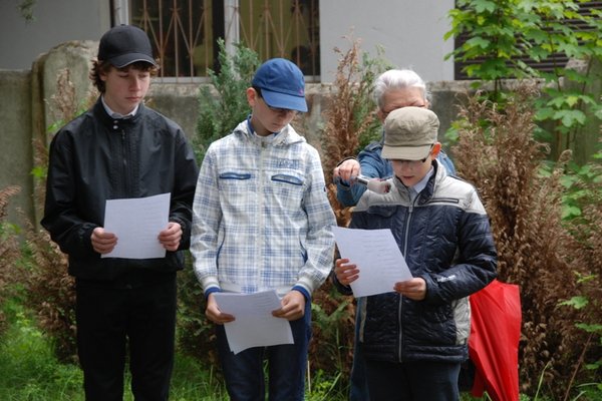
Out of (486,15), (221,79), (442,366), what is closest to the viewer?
(442,366)

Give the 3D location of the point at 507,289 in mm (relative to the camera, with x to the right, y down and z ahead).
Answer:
(851, 366, 6199)

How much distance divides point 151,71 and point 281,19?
21.3 feet

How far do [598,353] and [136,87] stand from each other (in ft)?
11.2

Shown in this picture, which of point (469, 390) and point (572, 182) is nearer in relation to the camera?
point (469, 390)

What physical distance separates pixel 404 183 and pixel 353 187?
0.36m

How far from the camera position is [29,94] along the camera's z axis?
12198 mm

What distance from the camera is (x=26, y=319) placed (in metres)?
11.0

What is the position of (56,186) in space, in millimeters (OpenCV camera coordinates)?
(-1021, -57, 6276)

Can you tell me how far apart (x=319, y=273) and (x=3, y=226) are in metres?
4.28

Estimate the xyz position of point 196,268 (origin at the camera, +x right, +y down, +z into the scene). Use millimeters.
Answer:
(-436, 282, 6253)

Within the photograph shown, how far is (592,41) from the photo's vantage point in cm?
1121

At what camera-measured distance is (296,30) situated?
43.1ft

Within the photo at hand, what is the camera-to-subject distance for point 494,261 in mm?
5724

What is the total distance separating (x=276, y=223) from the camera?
20.4ft

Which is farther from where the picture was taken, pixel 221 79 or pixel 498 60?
pixel 498 60

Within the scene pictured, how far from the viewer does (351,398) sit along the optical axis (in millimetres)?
6743

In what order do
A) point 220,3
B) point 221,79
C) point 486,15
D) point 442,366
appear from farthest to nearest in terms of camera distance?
point 220,3, point 486,15, point 221,79, point 442,366

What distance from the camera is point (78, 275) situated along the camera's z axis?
6382mm

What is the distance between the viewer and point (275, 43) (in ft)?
42.6

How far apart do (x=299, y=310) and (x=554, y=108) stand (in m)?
5.39

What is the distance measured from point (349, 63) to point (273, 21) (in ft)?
13.6

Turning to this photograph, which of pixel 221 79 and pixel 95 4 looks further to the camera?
pixel 95 4
